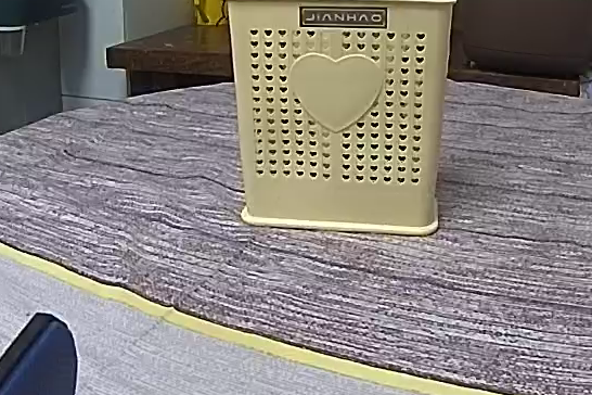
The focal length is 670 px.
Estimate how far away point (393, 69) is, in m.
0.404
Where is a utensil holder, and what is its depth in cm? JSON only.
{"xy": [340, 120], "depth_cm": 41.8}
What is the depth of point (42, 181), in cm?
51.1
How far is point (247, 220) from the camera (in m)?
0.448
